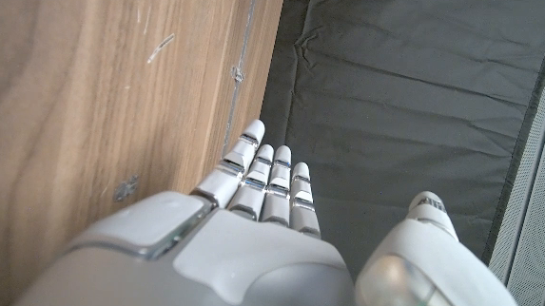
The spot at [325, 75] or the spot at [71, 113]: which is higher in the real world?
The spot at [325, 75]
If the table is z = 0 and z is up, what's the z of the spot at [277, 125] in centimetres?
5.8 cm
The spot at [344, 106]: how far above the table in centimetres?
24.2 cm
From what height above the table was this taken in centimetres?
11.5 cm
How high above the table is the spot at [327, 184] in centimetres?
24.6 cm
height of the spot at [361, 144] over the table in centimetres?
32.0 cm
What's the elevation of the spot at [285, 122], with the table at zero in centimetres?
7.7 cm
